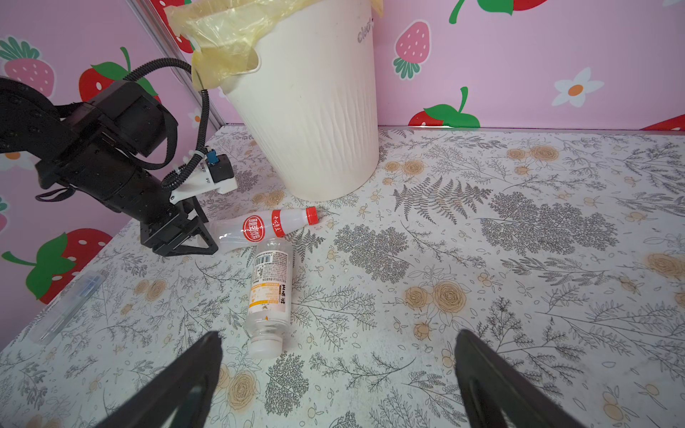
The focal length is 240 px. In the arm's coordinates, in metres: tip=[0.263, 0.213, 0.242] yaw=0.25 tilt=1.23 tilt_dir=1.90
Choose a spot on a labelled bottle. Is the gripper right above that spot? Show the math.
Labelled bottle: at (267, 323)
Spot straight below the gripper: (387, 410)
Offset right in the image ≈ -0.128 m
Offset up in the image ≈ 0.078 m
Image right, in the arm's axes = (cos(yaw), sin(yaw)) = (cos(0.25), sin(0.25)) = (0.969, 0.247)
Image up, in the arm's axes = (-sin(yaw), cos(yaw)) = (-0.247, 0.969)
Move = offset right * image right + offset up * image up = -0.128 * (0.969, 0.247) + 0.078 * (-0.247, 0.969) = (-0.143, 0.044) m
Goal = tip + move = (0.263, 0.213) + (-0.143, 0.044) = (0.120, 0.257) m
Distance to move = sqrt((-0.143)^2 + 0.044^2) = 0.150 m
Lined up (within 0.02 m)? 0.150 >= 0.02, so no
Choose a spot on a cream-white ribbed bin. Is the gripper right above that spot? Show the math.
Cream-white ribbed bin: at (303, 103)
Spot straight below the gripper: (387, 410)
Offset right in the image ≈ -0.049 m
Offset up in the image ≈ 0.282 m
Image right, in the arm's axes = (cos(yaw), sin(yaw)) = (cos(0.25), sin(0.25)) = (0.969, 0.247)
Image up, in the arm's axes = (-sin(yaw), cos(yaw)) = (-0.247, 0.969)
Move = offset right * image right + offset up * image up = -0.049 * (0.969, 0.247) + 0.282 * (-0.247, 0.969) = (-0.117, 0.261) m
Goal = tip + move = (0.263, 0.213) + (-0.117, 0.261) = (0.146, 0.474) m
Distance to move = sqrt((-0.117)^2 + 0.261^2) = 0.286 m
Lined up (within 0.02 m)? 0.286 >= 0.02, so no
